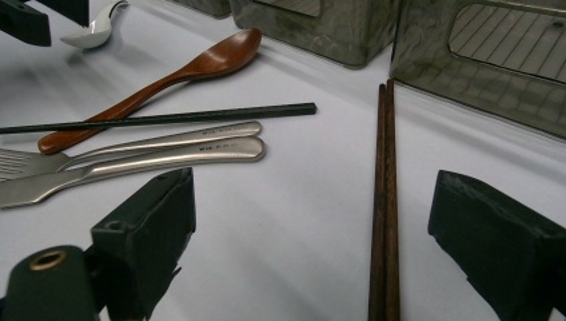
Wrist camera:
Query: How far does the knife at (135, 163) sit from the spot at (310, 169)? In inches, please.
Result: about 4.2 in
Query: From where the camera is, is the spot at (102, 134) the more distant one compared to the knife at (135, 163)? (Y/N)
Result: Y
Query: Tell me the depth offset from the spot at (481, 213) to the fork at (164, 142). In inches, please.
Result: about 4.6 in
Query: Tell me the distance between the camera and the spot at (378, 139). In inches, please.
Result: about 6.7 in
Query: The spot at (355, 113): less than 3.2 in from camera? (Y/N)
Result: N
